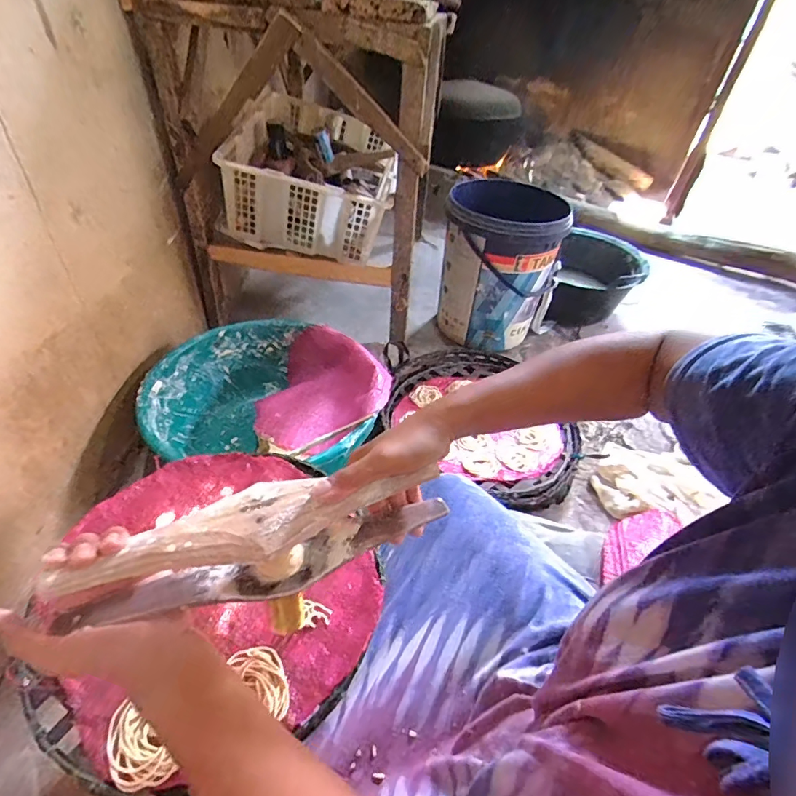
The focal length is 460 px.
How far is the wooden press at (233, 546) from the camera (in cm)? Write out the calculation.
Edge pixels: (41, 578), (446, 512)
Physical size: about 33.4 cm
Size in pixels = sqrt((446 - 41)^2 + (578 - 512)^2) = 410 px
Distance = focal length * physical size / size in pixels = 460 * 33.4 / 410 = 37.5 cm
